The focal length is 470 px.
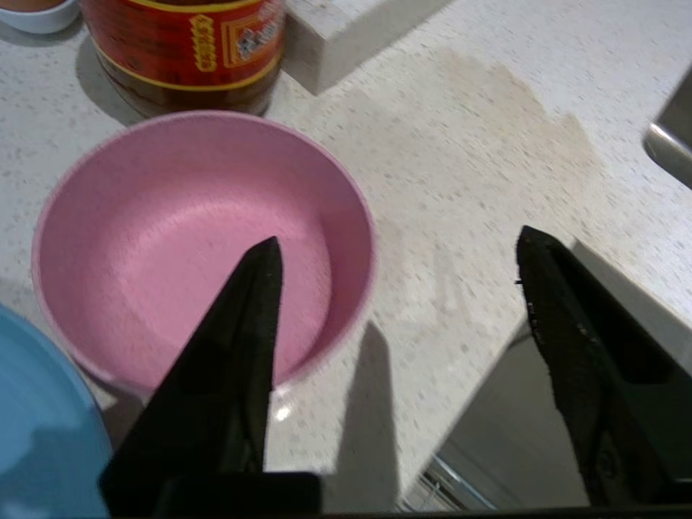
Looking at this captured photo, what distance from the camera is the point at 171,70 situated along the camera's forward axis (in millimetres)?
198

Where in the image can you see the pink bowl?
(182, 231)

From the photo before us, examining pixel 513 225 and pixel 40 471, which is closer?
pixel 40 471

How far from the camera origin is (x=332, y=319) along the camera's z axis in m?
0.202

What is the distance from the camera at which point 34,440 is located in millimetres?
172

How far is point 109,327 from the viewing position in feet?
0.618

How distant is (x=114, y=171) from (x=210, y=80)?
0.056m

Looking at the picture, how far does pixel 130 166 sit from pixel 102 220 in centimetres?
2.5

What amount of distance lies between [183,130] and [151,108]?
3.6 cm

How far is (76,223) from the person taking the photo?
7.32 inches

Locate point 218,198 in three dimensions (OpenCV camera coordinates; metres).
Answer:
(-0.060, -0.028, 0.223)

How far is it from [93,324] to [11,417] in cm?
4.3

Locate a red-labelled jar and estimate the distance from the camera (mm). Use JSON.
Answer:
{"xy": [185, 51], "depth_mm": 190}

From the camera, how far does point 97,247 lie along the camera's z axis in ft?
0.643

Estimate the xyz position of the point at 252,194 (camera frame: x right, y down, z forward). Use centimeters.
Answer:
(-4.4, -3.1, 22.5)

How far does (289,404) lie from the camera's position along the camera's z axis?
203 mm

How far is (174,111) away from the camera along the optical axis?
0.219m

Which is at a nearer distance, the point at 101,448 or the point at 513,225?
the point at 101,448
